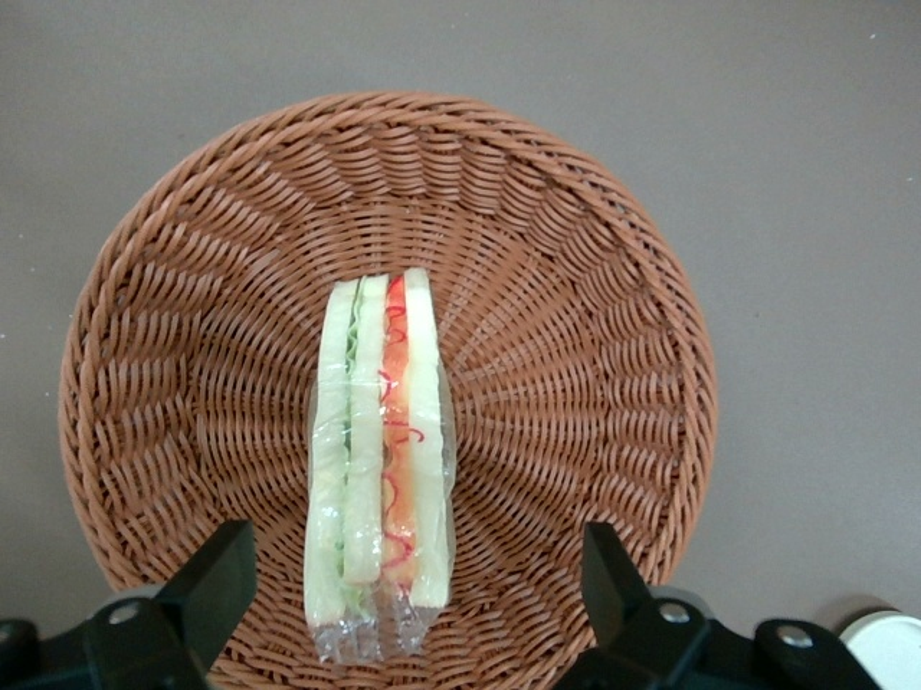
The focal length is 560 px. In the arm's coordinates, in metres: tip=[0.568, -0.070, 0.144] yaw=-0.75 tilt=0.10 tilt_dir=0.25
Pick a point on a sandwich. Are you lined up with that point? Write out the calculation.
Sandwich: pixel (379, 469)
Spot straight below the gripper: (424, 490)
Error right in the picture ≈ -0.017 m
Error up in the picture ≈ 0.006 m
Picture right, in the arm's axes = (cos(yaw), sin(yaw)) = (cos(-0.75), sin(-0.75)) = (0.732, -0.682)
Picture up, in the arm's axes = (-sin(yaw), cos(yaw)) = (0.682, 0.732)
Move = error right × picture right + error up × picture up = -0.017 × (0.732, -0.682) + 0.006 × (0.682, 0.732) = (-0.008, 0.016) m
New position = tip + move = (0.568, -0.070) + (-0.008, 0.016) = (0.560, -0.054) m
Distance to move = √((-0.008)² + 0.016²) = 0.018 m
Lined up (within 0.02 m)? 0.018 < 0.02, so yes
